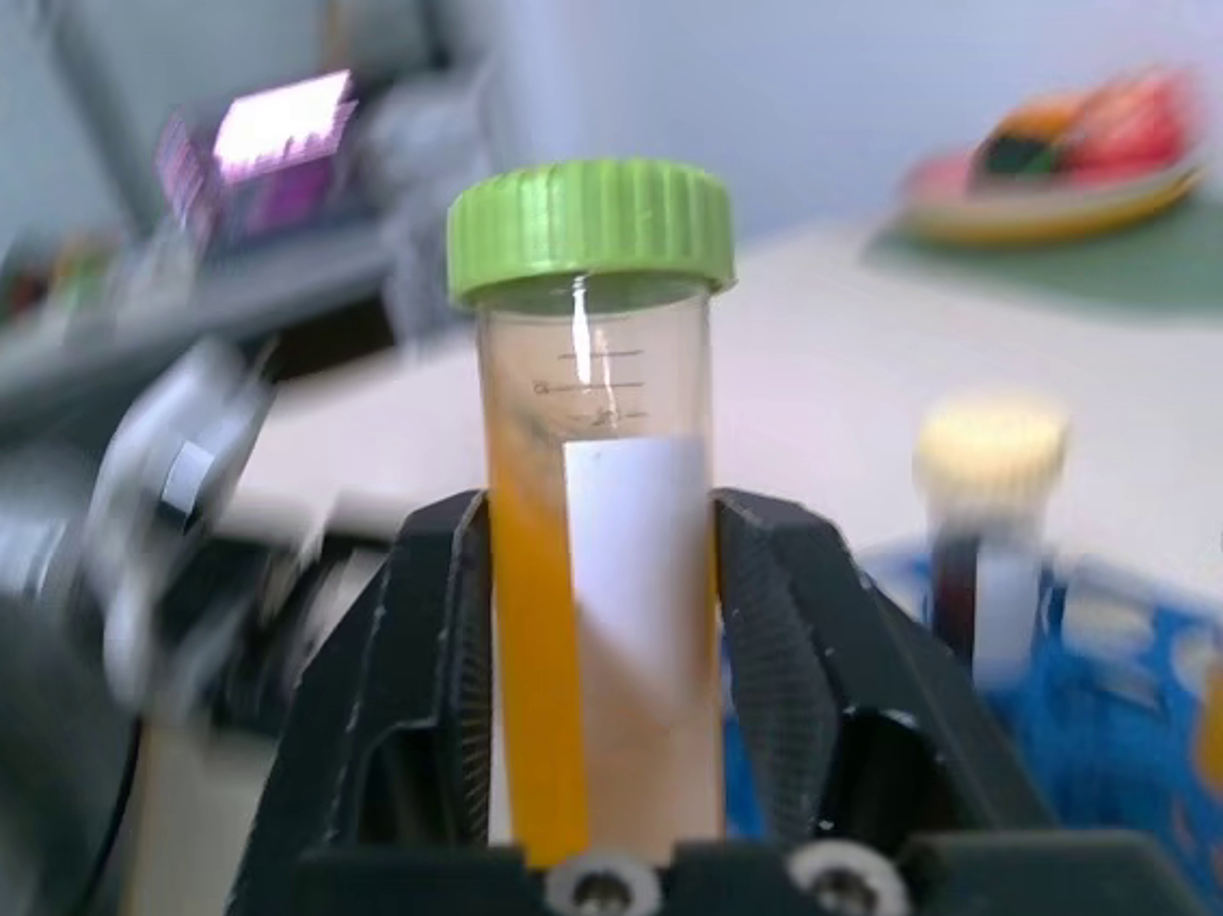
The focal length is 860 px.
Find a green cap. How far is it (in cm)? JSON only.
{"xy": [610, 214], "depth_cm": 8.9}
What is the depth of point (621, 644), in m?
0.098
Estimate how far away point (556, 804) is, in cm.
10.4
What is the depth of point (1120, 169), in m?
0.593
